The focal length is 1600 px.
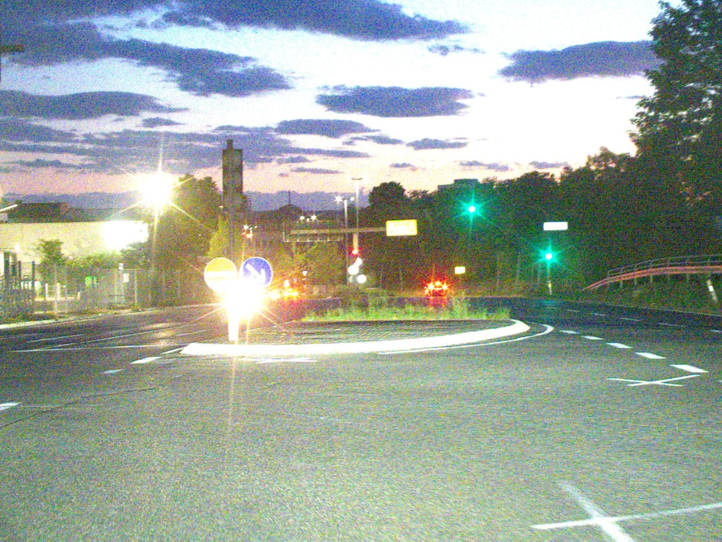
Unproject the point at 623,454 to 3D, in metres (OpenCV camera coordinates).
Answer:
(2.16, 1.50, 13.14)

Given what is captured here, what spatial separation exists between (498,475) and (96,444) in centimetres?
378

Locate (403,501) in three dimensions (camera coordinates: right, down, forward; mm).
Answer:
(277, 1502, 10491)

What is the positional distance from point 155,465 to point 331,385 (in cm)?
825

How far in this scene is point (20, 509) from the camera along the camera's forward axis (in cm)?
1008

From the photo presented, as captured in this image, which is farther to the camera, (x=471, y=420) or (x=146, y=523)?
(x=471, y=420)

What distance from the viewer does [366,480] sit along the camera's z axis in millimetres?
11521

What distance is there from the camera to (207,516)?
9901mm

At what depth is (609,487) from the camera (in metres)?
11.2

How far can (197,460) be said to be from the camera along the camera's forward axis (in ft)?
41.6

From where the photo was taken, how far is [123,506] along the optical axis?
10.1 meters

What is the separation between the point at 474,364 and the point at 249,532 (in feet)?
48.0

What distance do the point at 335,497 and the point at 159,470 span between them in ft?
6.21

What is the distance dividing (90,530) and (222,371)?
14030mm

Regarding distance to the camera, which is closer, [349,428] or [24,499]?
[24,499]

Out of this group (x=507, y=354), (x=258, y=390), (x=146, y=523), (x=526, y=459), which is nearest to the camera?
(x=146, y=523)

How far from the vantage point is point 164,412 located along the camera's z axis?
56.0 ft

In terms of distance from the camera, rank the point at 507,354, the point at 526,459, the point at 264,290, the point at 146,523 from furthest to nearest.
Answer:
the point at 264,290 → the point at 507,354 → the point at 526,459 → the point at 146,523

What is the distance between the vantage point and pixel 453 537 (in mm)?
9107

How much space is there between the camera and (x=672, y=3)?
7451 cm

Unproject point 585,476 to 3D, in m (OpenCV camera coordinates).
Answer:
(1.65, 1.50, 11.78)

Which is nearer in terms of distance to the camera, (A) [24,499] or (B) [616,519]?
(B) [616,519]

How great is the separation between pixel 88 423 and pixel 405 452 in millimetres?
3950
